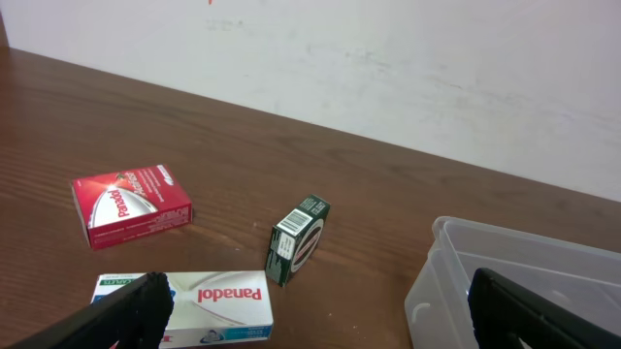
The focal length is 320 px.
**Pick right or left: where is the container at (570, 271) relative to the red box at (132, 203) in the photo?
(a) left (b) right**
(b)

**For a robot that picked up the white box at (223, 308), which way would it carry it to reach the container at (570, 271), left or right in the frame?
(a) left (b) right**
(b)

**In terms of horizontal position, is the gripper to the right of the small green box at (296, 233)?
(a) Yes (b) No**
(a)

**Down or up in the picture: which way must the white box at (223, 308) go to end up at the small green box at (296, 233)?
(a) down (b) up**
(b)

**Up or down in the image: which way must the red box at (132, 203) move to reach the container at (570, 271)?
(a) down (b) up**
(a)

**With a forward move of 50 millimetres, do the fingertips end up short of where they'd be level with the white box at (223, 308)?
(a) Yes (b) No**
(a)

